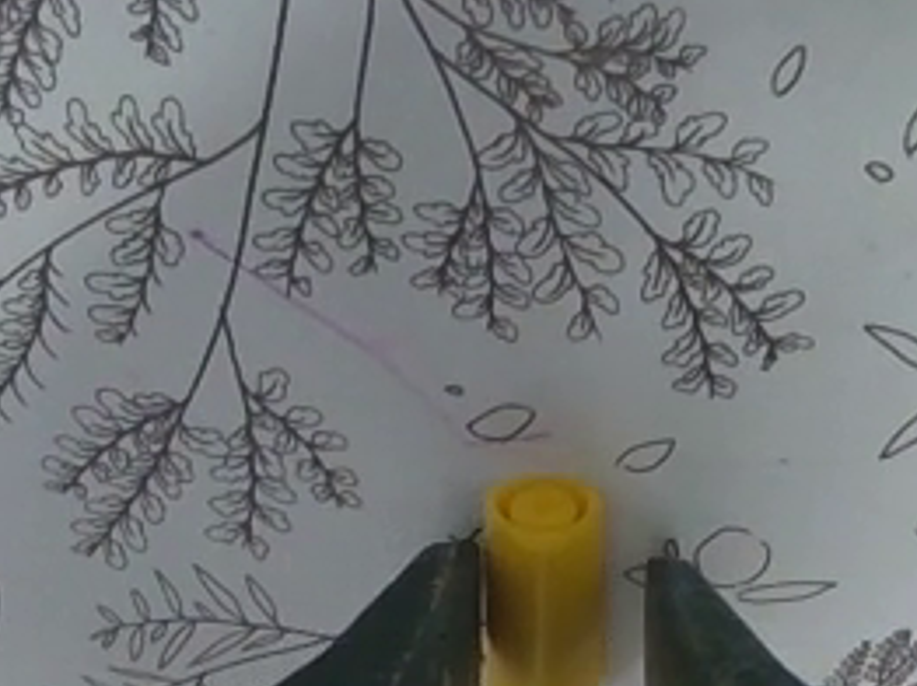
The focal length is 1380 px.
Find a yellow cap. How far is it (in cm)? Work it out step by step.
Pixel: (540, 523)
Edge pixels: (488, 619), (603, 619)
Size in pixels = 603 - 488 = 115 px
Physical size: about 1.3 cm
Distance = focal length * physical size / size in pixels = 1380 * 1.3 / 115 = 15.6 cm
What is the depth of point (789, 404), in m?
0.138
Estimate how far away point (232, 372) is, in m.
0.141
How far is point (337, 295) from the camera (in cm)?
13.5
